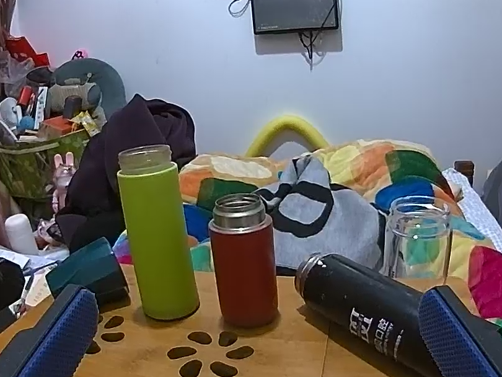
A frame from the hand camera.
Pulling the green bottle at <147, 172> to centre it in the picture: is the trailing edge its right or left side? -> left
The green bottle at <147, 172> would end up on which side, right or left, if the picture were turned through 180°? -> right
